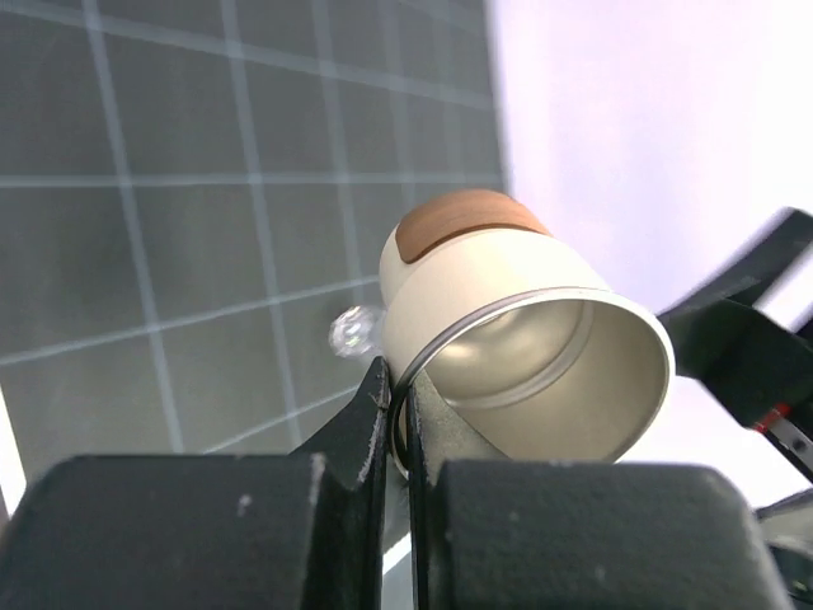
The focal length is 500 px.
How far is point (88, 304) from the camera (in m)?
0.339
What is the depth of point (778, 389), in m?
0.242
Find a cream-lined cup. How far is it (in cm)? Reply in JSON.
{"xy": [557, 367], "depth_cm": 18.0}
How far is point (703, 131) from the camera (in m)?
0.654
